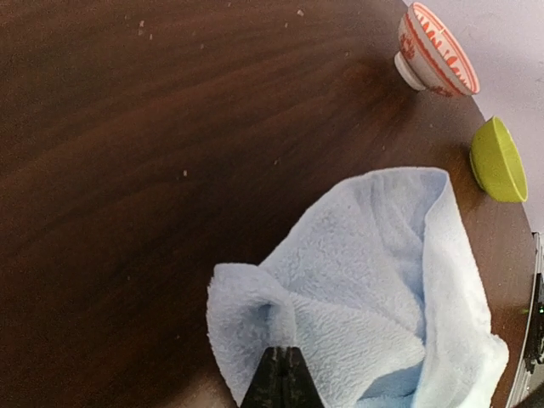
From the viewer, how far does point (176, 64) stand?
0.446 feet

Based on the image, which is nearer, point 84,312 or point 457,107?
point 84,312

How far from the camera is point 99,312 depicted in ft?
0.305

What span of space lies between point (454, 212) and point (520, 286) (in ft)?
0.931

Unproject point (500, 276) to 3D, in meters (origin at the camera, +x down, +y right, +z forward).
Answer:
(0.081, 0.279, 0.281)

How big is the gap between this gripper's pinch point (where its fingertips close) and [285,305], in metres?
0.021

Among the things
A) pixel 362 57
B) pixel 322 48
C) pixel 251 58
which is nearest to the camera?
pixel 251 58

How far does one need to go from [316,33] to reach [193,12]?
10.5 centimetres

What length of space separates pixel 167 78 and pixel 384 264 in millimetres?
155

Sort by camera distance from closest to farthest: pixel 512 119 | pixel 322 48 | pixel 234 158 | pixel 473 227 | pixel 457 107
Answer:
1. pixel 234 158
2. pixel 322 48
3. pixel 473 227
4. pixel 457 107
5. pixel 512 119

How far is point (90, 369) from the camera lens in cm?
8.4

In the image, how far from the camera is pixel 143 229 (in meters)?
0.110

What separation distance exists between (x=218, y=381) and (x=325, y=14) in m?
0.294

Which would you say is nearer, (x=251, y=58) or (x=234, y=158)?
(x=234, y=158)

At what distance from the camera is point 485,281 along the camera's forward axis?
0.827 feet

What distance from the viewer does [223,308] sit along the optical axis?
10.3 centimetres

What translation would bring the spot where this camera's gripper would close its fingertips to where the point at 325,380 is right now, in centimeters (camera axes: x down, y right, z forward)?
(1.2, 1.7, 0.4)

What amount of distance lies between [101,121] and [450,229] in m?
0.246

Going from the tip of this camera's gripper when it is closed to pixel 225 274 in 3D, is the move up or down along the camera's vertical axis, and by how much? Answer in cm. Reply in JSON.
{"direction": "up", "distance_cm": 2.8}

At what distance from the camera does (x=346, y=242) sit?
140mm

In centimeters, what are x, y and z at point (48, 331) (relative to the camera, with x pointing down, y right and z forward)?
(4.6, -9.0, 8.0)

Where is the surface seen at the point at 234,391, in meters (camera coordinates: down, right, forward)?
(0.076, -0.019, 0.105)

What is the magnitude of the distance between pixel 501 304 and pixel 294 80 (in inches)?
13.76

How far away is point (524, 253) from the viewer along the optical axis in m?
0.366

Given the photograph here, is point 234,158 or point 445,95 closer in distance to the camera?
point 234,158

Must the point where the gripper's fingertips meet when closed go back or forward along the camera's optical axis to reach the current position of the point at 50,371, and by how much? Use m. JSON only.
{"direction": "back", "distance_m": 0.018}

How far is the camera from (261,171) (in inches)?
5.74
